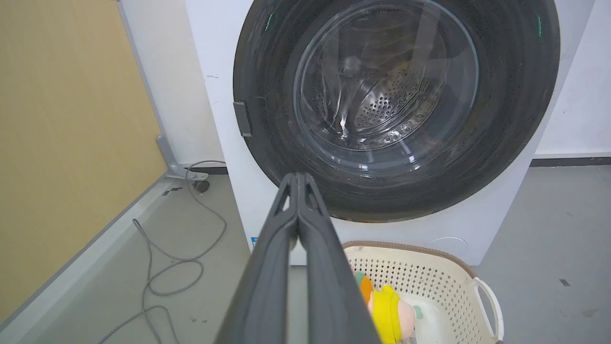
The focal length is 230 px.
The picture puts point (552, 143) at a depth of 92.0 cm.
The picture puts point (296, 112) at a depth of 43.8 cm.
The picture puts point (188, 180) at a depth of 113.6 cm.
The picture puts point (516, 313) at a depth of 51.4 cm.
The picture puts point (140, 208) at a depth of 95.8 cm.
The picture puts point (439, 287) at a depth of 52.3 cm.
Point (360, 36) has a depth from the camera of 37.8 cm.
